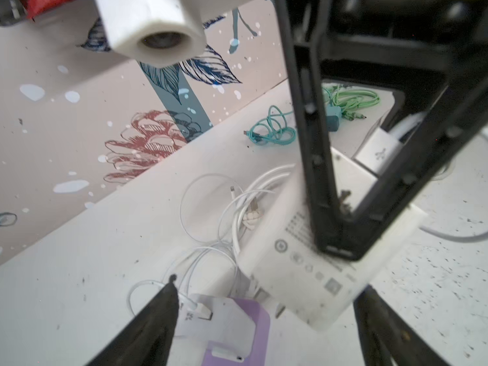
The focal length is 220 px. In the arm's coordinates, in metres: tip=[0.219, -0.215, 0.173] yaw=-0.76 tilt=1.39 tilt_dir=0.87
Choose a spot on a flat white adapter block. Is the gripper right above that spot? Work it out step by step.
Flat white adapter block: pixel (311, 272)
Where the gripper would land: (261, 292)
Gap right in the image ≈ 0.024 m
Gap up in the image ≈ -0.002 m
Image right, in the arm's axes = (cos(yaw), sin(yaw)) = (cos(-0.76), sin(-0.76)) = (0.725, -0.689)
Image up, in the arm's axes = (-sin(yaw), cos(yaw)) = (0.689, 0.725)
Move = gap right · image right + gap up · image up = 0.024 · (0.725, -0.689) + (-0.002) · (0.689, 0.725) = (0.016, -0.018) m
New position = tip + move = (0.219, -0.215) + (0.016, -0.018) = (0.235, -0.233) m
Length of the move = √(0.016² + (-0.018)²) = 0.024 m
Lined up (within 0.02 m)? 0.024 ≥ 0.02, so no
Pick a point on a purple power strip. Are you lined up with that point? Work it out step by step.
Purple power strip: pixel (257, 330)
Where the gripper would land: (261, 292)
Gap right in the image ≈ -0.048 m
Gap up in the image ≈ 0.032 m, ignoring height (the point only appears below the landing spot because of the viewpoint)
Image right, in the arm's axes = (cos(yaw), sin(yaw)) = (cos(-0.76), sin(-0.76)) = (0.725, -0.689)
Image up, in the arm's axes = (-sin(yaw), cos(yaw)) = (0.689, 0.725)
Move = gap right · image right + gap up · image up = -0.048 · (0.725, -0.689) + 0.032 · (0.689, 0.725) = (-0.013, 0.056) m
New position = tip + move = (0.219, -0.215) + (-0.013, 0.056) = (0.206, -0.159) m
Length of the move = √((-0.013)² + 0.056²) = 0.057 m
Lined up (within 0.02 m)? 0.057 ≥ 0.02, so no
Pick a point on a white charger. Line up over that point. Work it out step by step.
White charger: pixel (219, 316)
Where the gripper would land: (261, 292)
Gap right in the image ≈ -0.062 m
Gap up in the image ≈ 0.027 m, ignoring height (the point only appears below the landing spot because of the viewpoint)
Image right, in the arm's axes = (cos(yaw), sin(yaw)) = (cos(-0.76), sin(-0.76)) = (0.725, -0.689)
Image up, in the arm's axes = (-sin(yaw), cos(yaw)) = (0.689, 0.725)
Move = gap right · image right + gap up · image up = -0.062 · (0.725, -0.689) + 0.027 · (0.689, 0.725) = (-0.026, 0.062) m
New position = tip + move = (0.219, -0.215) + (-0.026, 0.062) = (0.193, -0.153) m
Length of the move = √((-0.026)² + 0.062²) = 0.067 m
Lined up before moving (within 0.02 m)? 0.067 ≥ 0.02, so no
